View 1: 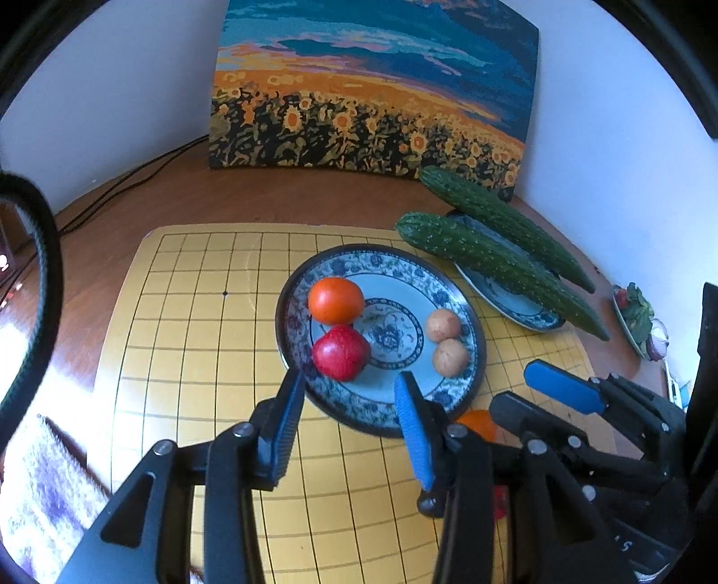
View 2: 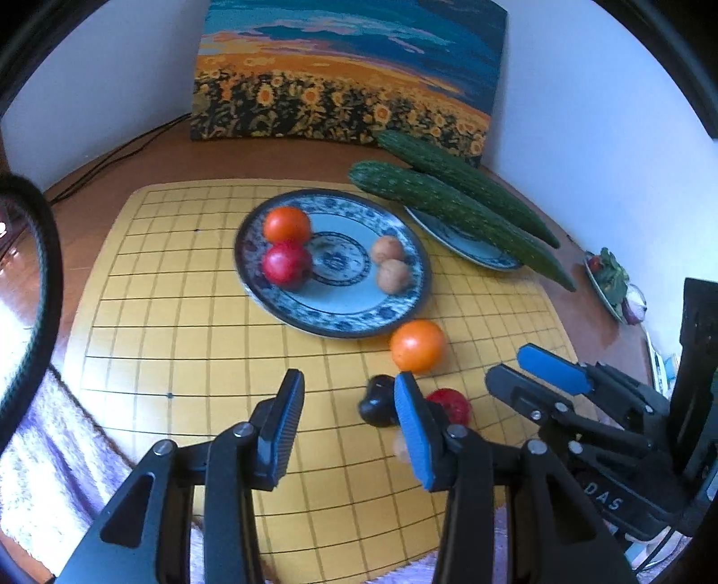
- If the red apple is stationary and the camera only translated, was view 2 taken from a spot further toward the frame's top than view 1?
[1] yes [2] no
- [2] no
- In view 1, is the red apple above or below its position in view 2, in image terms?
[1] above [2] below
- [2] below
